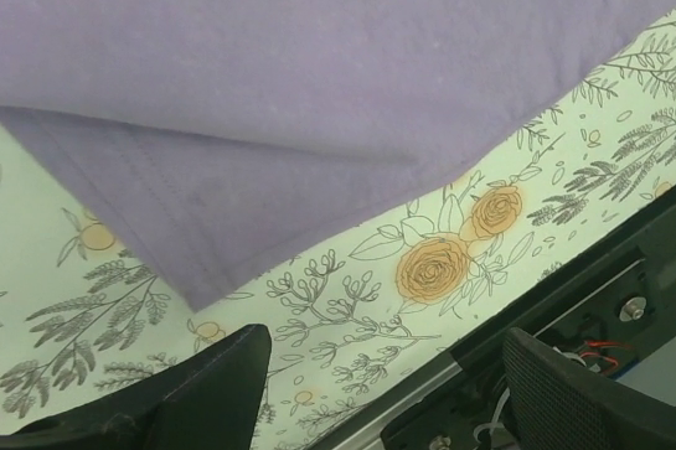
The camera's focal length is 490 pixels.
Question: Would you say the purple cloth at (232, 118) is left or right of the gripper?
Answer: left

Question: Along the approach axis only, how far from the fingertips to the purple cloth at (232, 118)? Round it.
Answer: Approximately 7 centimetres.

